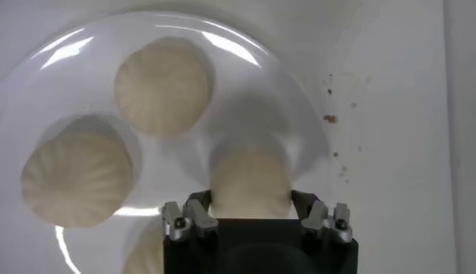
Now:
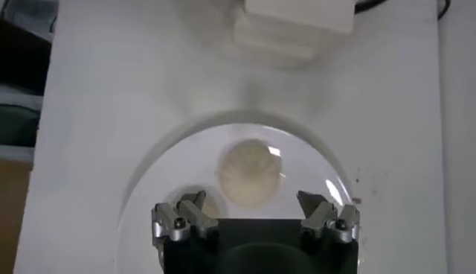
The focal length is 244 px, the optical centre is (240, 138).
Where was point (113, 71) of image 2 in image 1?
out of view
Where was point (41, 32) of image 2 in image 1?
out of view
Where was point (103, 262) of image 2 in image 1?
out of view
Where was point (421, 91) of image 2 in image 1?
out of view
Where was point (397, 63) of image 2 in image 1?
out of view
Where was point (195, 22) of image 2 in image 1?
out of view
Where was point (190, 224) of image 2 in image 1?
on the gripper
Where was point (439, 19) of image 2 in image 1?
out of view
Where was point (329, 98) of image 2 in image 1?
out of view
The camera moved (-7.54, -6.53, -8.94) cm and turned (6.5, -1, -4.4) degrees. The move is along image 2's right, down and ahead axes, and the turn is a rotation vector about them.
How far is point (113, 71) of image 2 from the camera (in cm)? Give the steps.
In image 1: out of view, so can't triangulate
Depth ≈ 31.8 cm
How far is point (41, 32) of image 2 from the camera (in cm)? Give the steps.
In image 1: out of view, so can't triangulate
Depth ≈ 82.5 cm
